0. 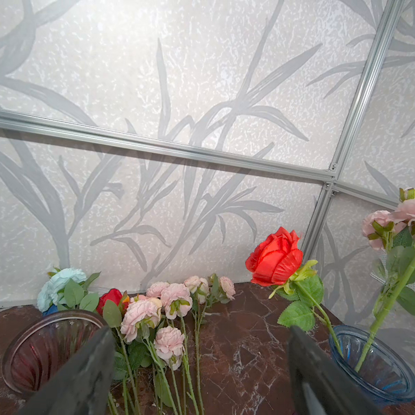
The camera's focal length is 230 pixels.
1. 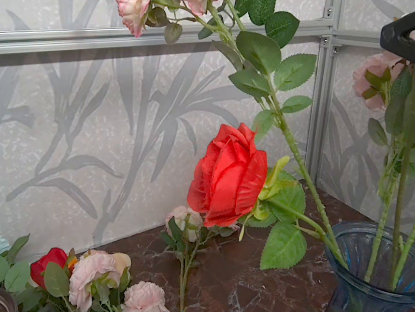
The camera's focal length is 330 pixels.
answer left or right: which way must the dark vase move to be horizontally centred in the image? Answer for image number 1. left
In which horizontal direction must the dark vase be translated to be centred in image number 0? right
